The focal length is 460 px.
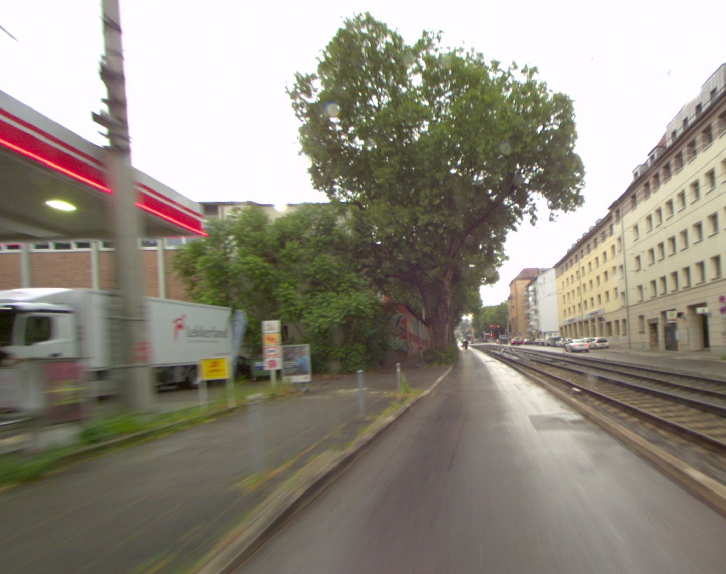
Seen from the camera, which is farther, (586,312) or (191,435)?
(586,312)

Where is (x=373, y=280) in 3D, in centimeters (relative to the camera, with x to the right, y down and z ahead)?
(97, -34, 2971)

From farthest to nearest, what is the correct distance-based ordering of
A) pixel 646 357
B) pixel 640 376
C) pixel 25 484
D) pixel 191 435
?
pixel 646 357 → pixel 640 376 → pixel 191 435 → pixel 25 484

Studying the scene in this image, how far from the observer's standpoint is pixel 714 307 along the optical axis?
1064 inches

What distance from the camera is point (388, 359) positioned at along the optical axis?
30760 mm

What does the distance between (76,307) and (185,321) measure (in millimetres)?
4533

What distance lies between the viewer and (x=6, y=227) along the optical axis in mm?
12596

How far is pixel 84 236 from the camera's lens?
13873 mm

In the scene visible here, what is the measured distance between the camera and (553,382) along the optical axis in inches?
690

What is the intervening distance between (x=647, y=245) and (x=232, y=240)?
34060 millimetres

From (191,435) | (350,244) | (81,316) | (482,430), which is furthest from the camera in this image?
(350,244)

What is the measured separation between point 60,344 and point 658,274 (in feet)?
130

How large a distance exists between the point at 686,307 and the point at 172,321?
33.5m

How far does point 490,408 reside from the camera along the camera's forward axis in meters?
11.1

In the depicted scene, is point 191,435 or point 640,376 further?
point 640,376

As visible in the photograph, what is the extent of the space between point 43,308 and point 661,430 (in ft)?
54.6

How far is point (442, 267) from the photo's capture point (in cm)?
2761

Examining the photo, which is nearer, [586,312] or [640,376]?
[640,376]

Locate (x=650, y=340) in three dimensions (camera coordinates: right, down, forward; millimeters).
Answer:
(26570, 4608, 37707)

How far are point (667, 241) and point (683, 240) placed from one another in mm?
2600

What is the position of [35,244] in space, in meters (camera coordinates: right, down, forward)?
(-7.66, -0.89, 14.17)

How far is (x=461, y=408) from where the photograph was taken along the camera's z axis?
11055mm

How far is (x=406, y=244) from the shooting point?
79.5 feet
